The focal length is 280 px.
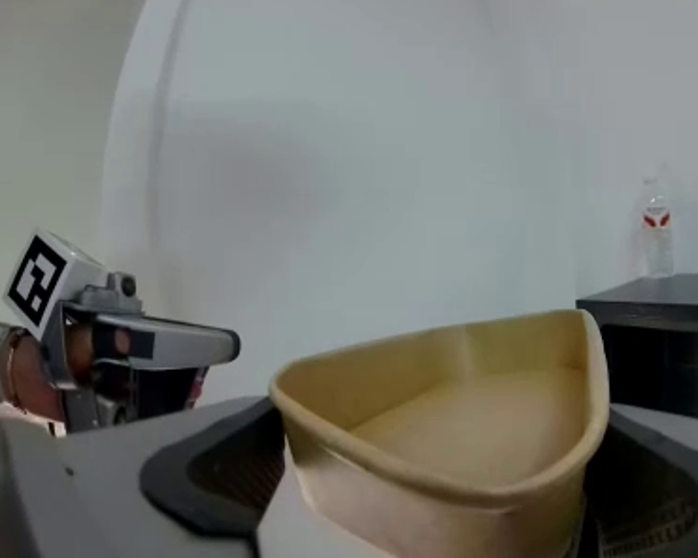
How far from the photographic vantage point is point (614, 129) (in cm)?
45.0

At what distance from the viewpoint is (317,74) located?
602 mm

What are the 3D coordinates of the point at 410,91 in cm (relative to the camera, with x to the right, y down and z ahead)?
(13.6, -49.4, 65.3)

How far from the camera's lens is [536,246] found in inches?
29.00

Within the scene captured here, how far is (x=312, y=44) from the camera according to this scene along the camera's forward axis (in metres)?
0.597

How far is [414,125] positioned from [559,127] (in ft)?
1.418

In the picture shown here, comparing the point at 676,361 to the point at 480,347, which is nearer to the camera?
the point at 480,347

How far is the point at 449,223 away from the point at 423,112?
307mm

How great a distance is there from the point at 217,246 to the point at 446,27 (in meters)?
0.908

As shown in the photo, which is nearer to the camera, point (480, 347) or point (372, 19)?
point (480, 347)

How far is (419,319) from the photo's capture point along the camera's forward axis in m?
0.649

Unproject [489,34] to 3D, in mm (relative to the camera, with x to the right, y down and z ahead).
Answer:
(431, -871, 721)

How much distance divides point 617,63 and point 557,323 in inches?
31.99

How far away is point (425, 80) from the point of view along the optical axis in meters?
0.664

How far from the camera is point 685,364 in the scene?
301 millimetres

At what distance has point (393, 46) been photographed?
2.115ft

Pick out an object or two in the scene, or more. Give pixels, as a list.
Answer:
- container (455, 432)

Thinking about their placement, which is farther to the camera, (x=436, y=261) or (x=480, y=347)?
(x=436, y=261)
